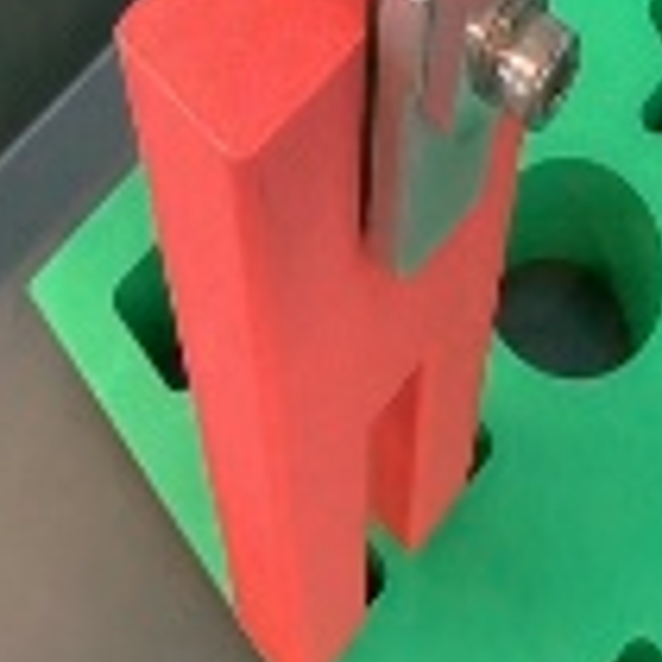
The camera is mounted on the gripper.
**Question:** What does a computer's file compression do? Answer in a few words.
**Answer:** Makes files take less space

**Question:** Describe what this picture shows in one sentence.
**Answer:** A red H-shaped block with a metal piece against it stands over a green board that has several cut-out holes, one of them round.

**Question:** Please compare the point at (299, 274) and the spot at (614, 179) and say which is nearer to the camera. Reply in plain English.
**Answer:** Checking the point at (299, 274) against the spot at (614, 179), the one with less depth is the point at (299, 274).

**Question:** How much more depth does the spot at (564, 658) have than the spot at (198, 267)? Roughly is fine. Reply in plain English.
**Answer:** Taking the spot at (198, 267) as the reference, the spot at (564, 658) is farther away by 4 in.

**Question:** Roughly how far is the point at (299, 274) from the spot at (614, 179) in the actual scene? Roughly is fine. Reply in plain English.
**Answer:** The distance separating the point at (299, 274) and the spot at (614, 179) is roughly 7 in.

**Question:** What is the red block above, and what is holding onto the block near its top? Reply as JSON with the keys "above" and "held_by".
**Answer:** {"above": "green board with cutouts", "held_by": "metal gripper finger"}

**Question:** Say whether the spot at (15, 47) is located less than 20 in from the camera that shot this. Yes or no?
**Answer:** Yes

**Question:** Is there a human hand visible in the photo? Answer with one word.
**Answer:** No

